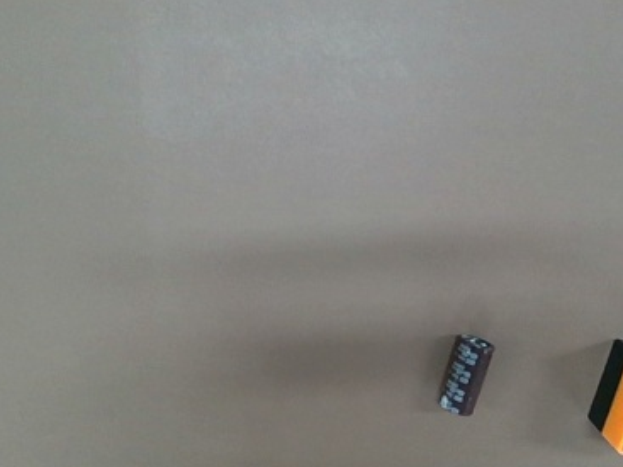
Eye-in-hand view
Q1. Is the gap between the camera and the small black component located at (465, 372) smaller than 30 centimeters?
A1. No

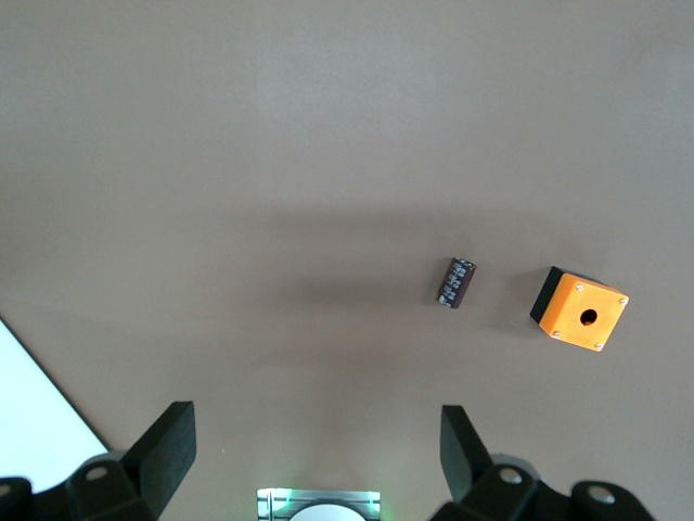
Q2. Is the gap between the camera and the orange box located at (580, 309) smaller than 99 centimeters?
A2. Yes

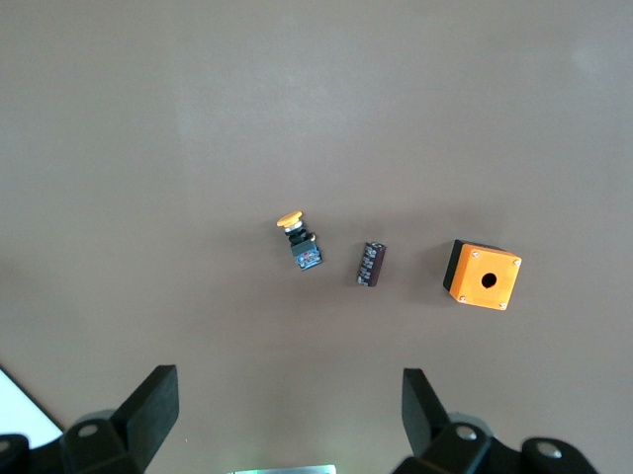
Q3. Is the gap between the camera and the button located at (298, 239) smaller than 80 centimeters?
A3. Yes

